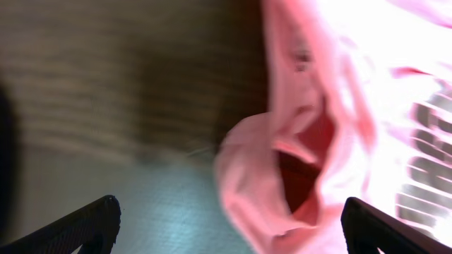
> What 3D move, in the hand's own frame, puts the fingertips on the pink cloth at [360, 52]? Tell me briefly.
You'd move 10.5 cm right, 4.7 cm up and 11.7 cm forward.
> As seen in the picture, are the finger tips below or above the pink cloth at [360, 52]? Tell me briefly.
The finger tips appear below the pink cloth at [360, 52] in the picture.
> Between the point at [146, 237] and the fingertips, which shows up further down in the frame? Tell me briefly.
The point at [146, 237] is further down in the frame.
